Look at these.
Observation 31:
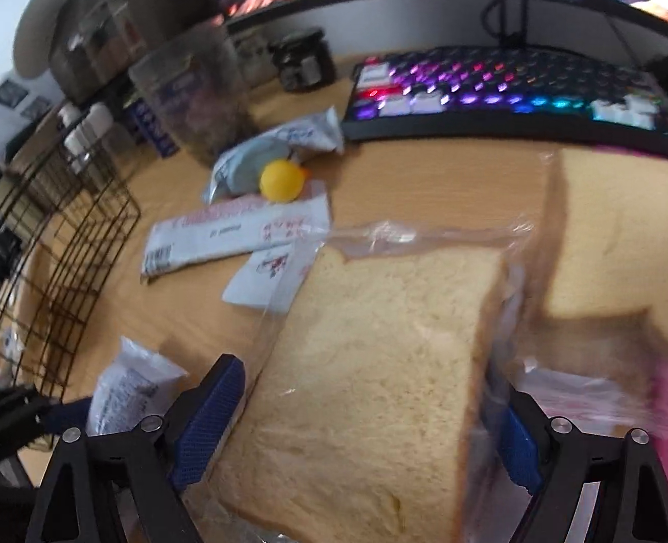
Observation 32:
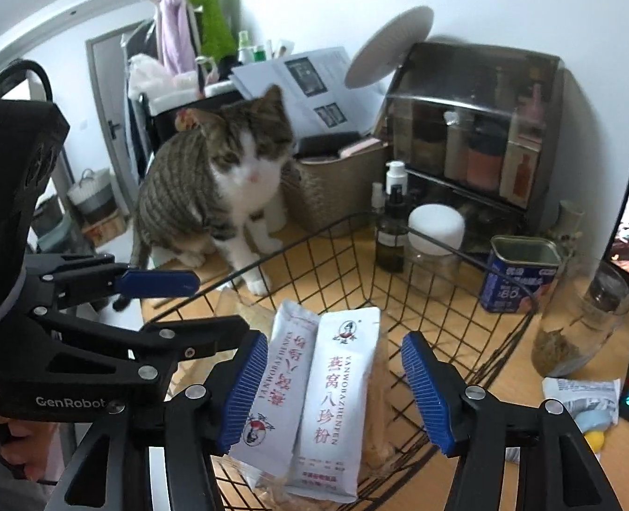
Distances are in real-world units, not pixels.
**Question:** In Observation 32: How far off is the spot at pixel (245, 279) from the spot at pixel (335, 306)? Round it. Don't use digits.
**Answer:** five inches

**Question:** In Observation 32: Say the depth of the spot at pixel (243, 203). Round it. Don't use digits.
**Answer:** fourteen inches

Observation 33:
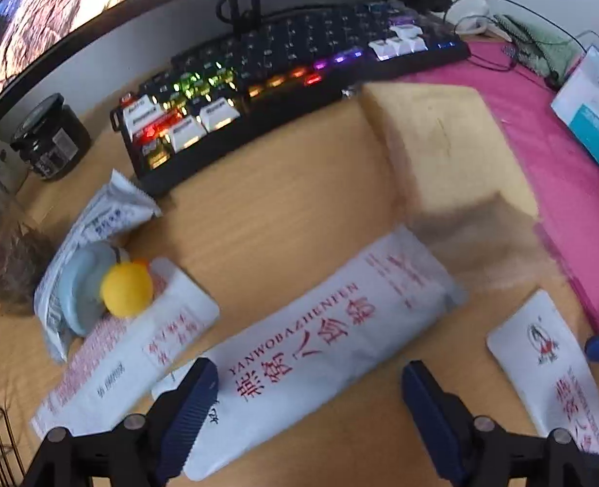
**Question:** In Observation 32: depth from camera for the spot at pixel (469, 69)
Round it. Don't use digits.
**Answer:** twelve inches

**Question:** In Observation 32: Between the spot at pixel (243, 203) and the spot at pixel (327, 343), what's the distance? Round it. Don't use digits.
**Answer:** nine inches

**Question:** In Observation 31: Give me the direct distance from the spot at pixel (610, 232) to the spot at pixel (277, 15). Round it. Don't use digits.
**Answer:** twelve inches

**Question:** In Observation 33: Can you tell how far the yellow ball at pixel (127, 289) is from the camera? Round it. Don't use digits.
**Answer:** five inches

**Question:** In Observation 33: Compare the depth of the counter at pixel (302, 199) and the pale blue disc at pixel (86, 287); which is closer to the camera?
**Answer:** the pale blue disc

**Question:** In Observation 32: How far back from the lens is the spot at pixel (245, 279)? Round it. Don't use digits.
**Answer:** sixteen inches

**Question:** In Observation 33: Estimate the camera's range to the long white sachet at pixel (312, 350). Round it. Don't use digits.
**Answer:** four inches

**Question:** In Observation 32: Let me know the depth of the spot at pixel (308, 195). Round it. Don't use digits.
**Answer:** eighteen inches

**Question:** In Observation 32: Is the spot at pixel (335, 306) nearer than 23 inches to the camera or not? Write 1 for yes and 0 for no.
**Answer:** 1

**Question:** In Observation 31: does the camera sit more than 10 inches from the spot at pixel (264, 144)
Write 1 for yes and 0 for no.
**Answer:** 0

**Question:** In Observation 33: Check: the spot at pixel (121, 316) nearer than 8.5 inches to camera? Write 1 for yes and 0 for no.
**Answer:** 1

